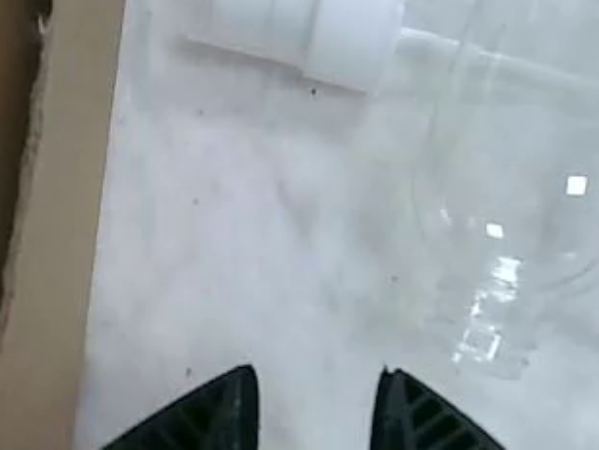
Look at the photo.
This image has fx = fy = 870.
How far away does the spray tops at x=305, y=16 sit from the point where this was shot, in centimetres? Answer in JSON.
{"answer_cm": 18.2}

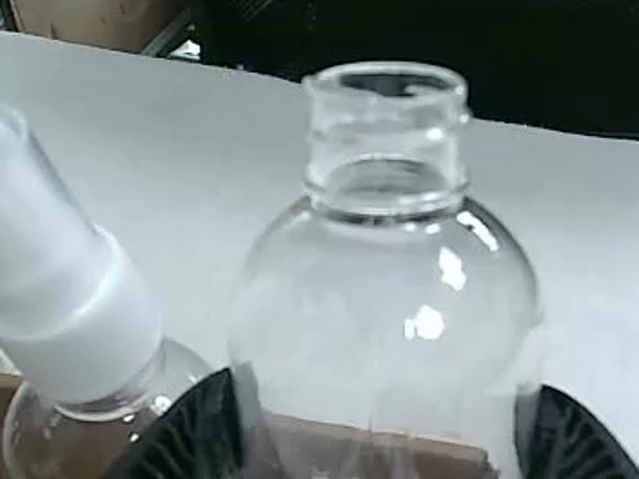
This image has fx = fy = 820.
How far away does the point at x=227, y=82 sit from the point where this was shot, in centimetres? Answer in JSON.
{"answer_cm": 45.4}

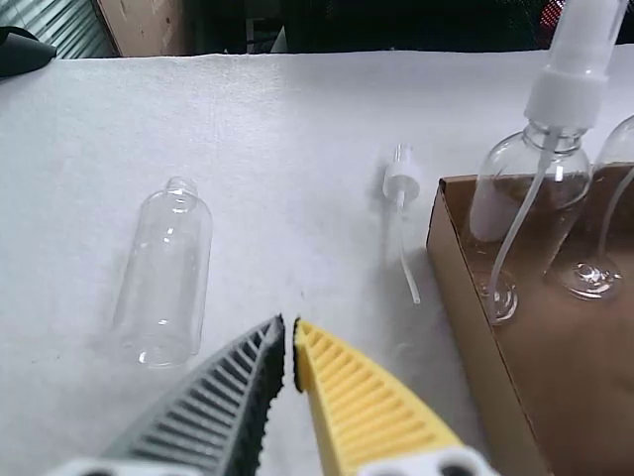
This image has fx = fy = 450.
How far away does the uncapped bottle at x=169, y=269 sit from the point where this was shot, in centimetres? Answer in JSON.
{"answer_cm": 26.1}

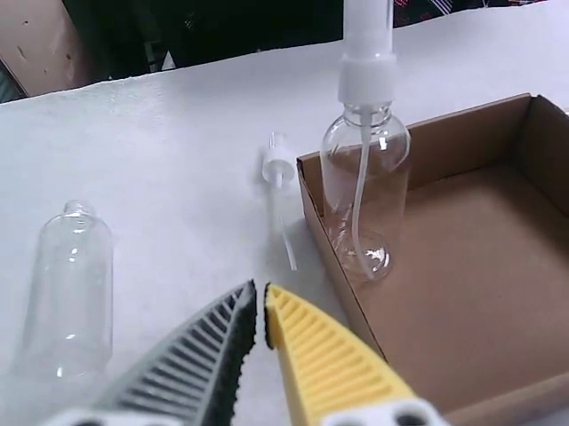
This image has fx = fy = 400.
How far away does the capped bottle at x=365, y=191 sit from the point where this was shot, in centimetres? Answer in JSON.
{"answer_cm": 18.5}

